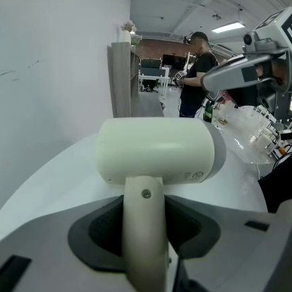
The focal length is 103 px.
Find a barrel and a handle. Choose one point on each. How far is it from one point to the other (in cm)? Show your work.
Barrel: at (158, 151), depth ≈ 8.3 cm
Handle: at (144, 238), depth ≈ 6.3 cm
Offset across the image ≈ 6.7 cm
Depth offset = 8.3 - 6.3 = 2.0 cm
Total distance = sqrt(offset across the image^2 + depth offset^2) = sqrt(6.7^2 + 2.0^2) = 7.0 cm
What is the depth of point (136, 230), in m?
0.067
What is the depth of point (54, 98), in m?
0.259
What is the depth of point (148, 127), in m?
0.092
